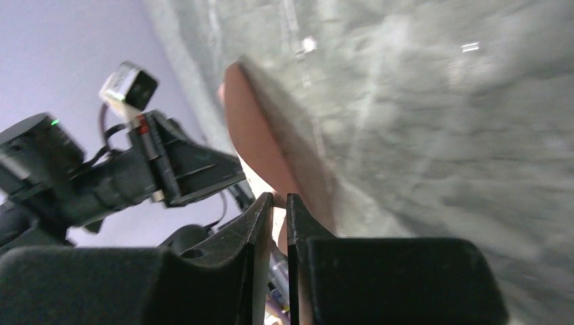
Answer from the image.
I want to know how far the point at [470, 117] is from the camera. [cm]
7.2 cm
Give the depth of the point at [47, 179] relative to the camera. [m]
0.275 m
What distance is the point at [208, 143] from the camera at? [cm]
67.2 cm
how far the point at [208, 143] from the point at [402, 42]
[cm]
63.3 cm
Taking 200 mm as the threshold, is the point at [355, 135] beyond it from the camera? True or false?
false
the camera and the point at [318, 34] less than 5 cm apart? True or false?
false
